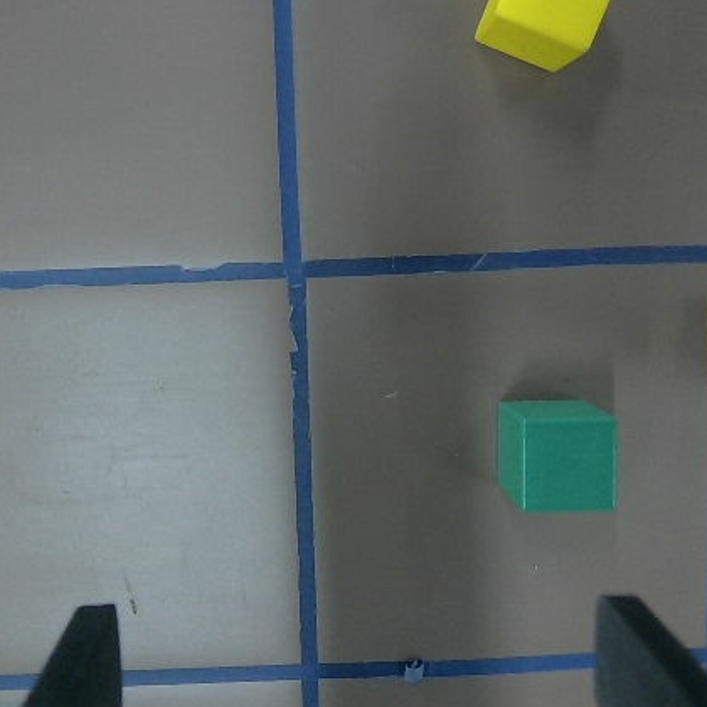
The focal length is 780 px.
Which way, and how far, should the hand shift sideways to be centered on the green cube?
Right by 12.4cm
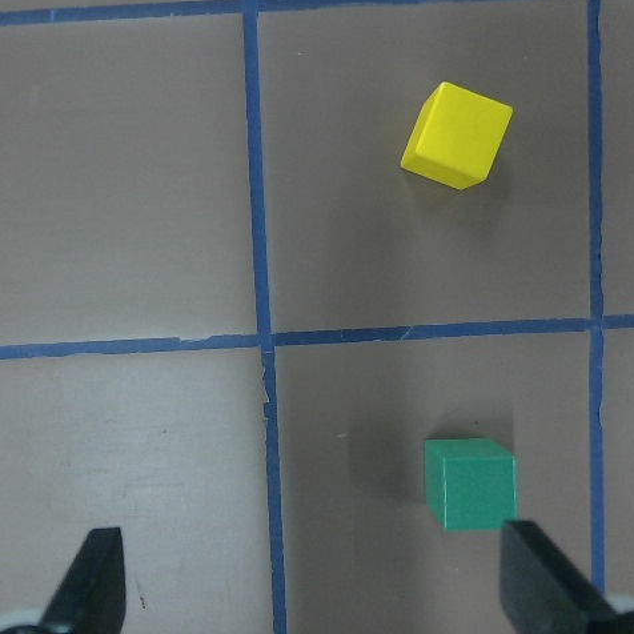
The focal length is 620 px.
Which way, and how far, should the hand shift sideways to be centered on the green cube seen at x=470, y=473?
Right by 12.7cm
